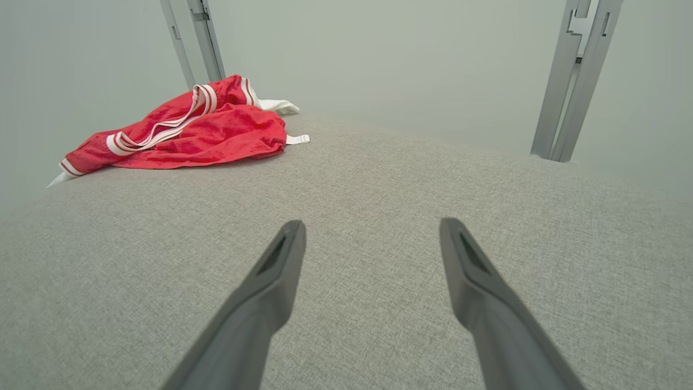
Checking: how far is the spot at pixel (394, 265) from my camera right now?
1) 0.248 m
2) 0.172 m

1

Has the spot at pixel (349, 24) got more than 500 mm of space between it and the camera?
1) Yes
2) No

1

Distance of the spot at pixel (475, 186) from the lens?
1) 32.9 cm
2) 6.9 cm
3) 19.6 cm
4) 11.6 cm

1

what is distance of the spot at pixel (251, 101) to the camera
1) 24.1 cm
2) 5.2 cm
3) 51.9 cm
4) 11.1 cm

3

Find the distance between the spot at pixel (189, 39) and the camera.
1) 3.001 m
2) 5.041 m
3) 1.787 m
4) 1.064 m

4

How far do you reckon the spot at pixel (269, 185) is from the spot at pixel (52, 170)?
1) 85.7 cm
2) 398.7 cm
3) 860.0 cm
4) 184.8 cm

1

